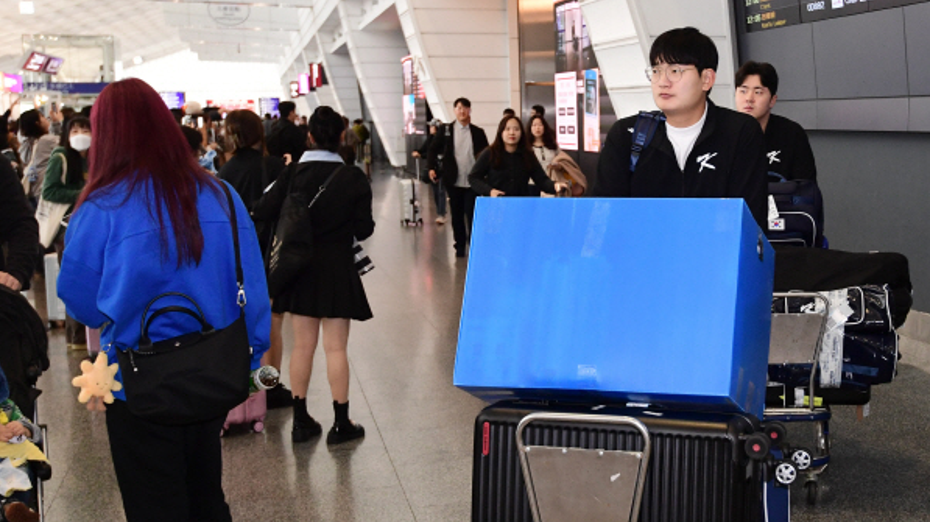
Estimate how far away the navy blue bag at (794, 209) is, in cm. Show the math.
Opposite edges: (806, 179), (806, 246)
True span ≈ 30.8 cm
Span in pixels = 246 - 179 = 67 px
Focal length ≈ 1120 px
Depth = focal length × true span / span in pixels = 1120 × 30.8 / 67 = 514.9 cm
